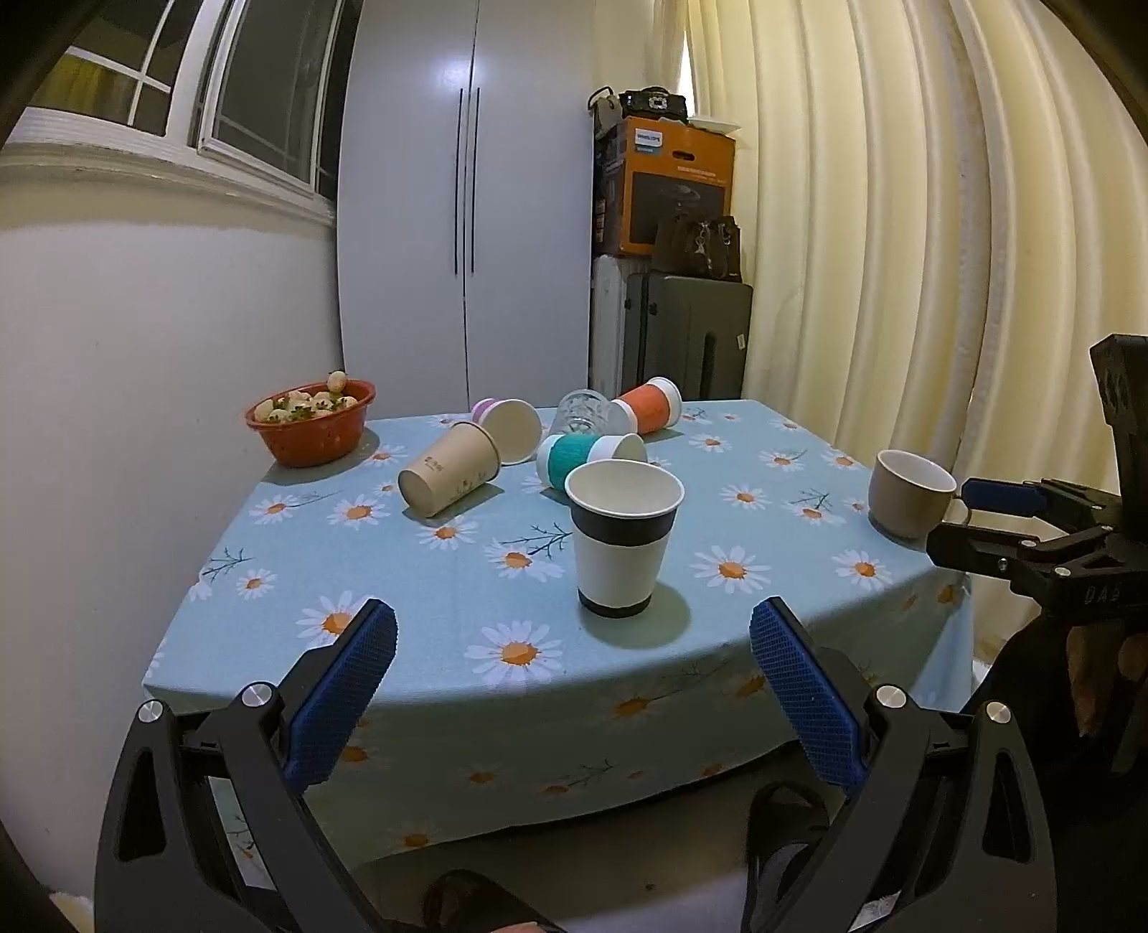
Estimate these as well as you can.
Query: A shout from the camera bounces off each object. Which of the kraft paper cup at 460,461 or the black-banded paper cup at 619,568 sends its echo back quicker?
Result: the black-banded paper cup
Query: In a depth map where nearer surfaces are rendered brighter, which of the black-banded paper cup at 619,568 or the kraft paper cup at 460,461 would appear brighter?
Result: the black-banded paper cup
Query: Pushed sideways the long way to the frame's border, which border does the red bowl at 313,442 hit, right or left?
Result: right
